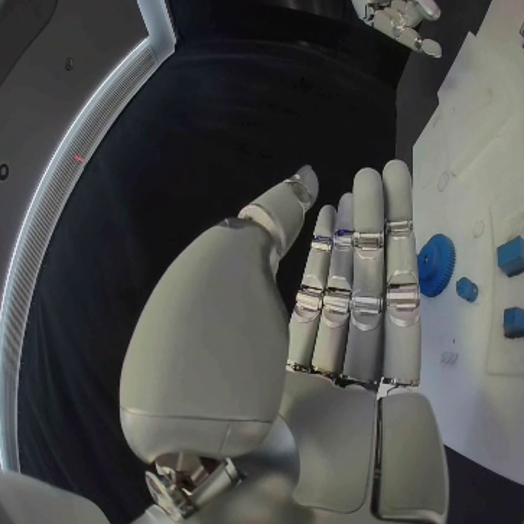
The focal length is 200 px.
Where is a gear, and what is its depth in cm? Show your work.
Position in the image: (436, 259)
Endpoints: (436, 234), (436, 295)
Apparent span = 295 − 234 = 61 px
Real span ≈ 5.7 cm
Depth = focal length × real span ÷ apparent span = 200 × 5.7 ÷ 61 = 18.7 cm
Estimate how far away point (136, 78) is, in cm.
86.5
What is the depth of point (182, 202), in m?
0.669
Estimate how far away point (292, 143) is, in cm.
71.5
